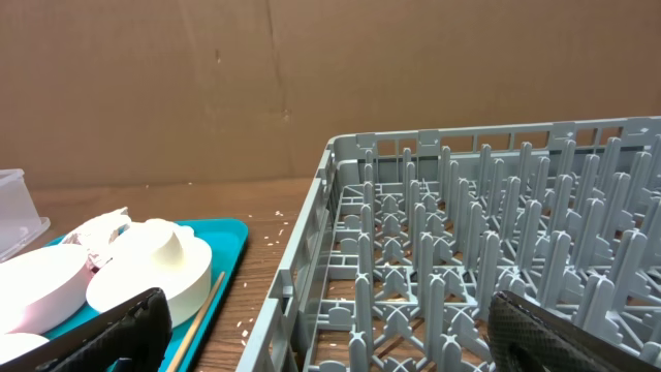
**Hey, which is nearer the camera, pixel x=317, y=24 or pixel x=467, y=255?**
Pixel x=467, y=255 is nearer.

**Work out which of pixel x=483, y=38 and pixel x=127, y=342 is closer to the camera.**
Pixel x=127, y=342, by the look of it.

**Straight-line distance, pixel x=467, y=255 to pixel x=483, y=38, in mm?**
Straight line: 358 millimeters.

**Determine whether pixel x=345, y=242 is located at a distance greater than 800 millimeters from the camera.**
nope

